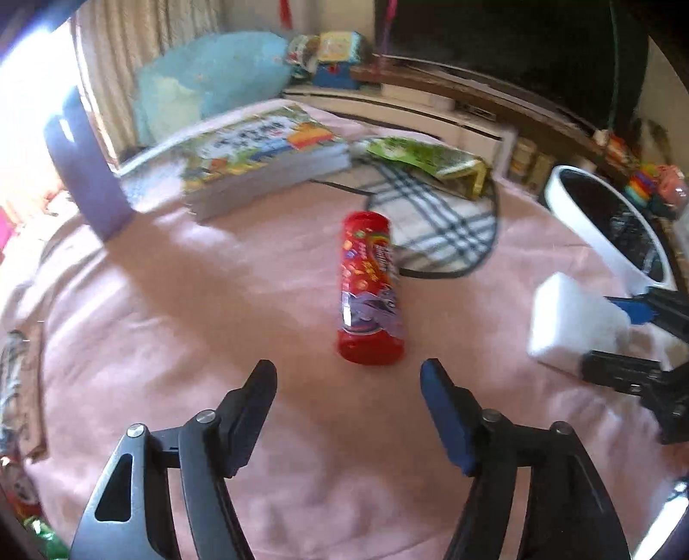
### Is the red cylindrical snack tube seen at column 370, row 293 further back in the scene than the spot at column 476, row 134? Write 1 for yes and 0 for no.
0

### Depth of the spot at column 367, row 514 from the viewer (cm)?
~9.2 centimetres

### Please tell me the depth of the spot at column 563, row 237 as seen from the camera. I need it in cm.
~17.9 centimetres

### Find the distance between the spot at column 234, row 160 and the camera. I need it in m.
~0.206 metres

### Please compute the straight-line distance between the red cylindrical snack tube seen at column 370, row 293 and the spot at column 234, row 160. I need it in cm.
~18.4 centimetres

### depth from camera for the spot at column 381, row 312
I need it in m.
~0.125 metres

